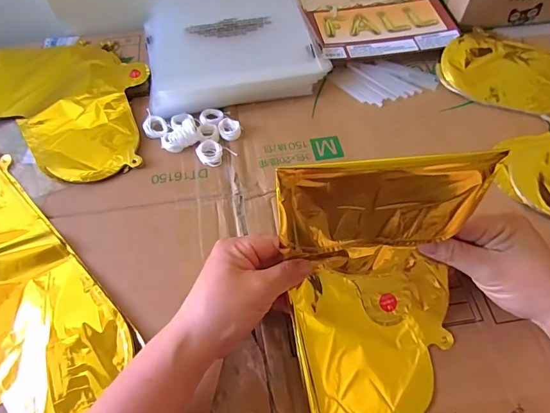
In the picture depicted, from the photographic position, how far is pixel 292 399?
0.331m

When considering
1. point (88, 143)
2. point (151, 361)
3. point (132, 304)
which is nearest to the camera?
point (151, 361)

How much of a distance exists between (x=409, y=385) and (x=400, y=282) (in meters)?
0.081

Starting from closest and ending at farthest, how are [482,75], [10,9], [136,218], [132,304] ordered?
[132,304], [136,218], [482,75], [10,9]

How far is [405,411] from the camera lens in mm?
323

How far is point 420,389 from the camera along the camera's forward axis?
330mm

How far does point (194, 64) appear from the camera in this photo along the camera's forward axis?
503 mm

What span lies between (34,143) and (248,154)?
267 mm

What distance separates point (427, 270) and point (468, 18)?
1.282ft

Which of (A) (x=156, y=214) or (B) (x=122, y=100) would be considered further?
(B) (x=122, y=100)

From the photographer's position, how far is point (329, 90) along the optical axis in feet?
1.645

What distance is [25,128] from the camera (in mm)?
473

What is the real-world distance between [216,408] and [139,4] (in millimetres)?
635

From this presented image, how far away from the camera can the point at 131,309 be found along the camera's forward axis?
0.355 meters

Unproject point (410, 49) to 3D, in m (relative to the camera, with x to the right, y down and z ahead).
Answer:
(0.177, -0.208, 0.517)

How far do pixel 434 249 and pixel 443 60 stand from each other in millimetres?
296

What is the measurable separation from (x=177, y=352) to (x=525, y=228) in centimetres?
27.9

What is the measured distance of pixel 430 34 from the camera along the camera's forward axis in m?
0.531

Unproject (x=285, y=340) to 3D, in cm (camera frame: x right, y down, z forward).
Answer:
(0.9, 11.7, 34.9)

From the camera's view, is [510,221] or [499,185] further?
[499,185]

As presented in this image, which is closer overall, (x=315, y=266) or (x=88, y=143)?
(x=315, y=266)

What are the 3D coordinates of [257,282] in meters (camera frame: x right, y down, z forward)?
(-0.014, 0.056, 0.293)

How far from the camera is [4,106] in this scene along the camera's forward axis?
1.623 feet
